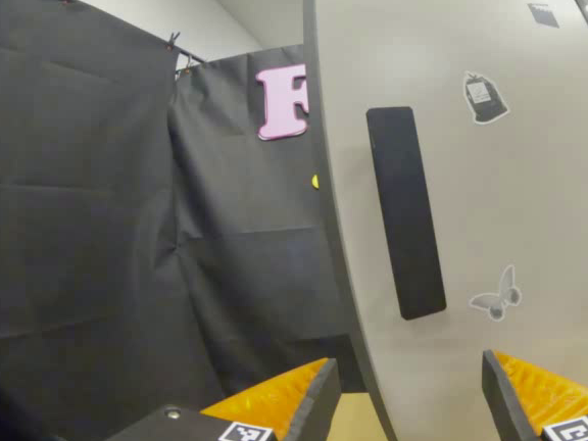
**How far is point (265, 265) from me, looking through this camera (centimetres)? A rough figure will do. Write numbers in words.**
One hundred one centimetres.

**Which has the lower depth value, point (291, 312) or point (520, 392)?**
Point (520, 392).

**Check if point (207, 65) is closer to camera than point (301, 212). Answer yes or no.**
No.

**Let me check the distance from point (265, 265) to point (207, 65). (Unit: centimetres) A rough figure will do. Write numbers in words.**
Ninety-two centimetres.

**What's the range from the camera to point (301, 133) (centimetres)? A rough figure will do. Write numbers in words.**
One hundred eight centimetres.

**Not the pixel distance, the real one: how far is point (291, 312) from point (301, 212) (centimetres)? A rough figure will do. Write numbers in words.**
Thirty-five centimetres.

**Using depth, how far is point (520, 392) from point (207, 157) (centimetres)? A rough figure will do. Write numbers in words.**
One hundred twelve centimetres.

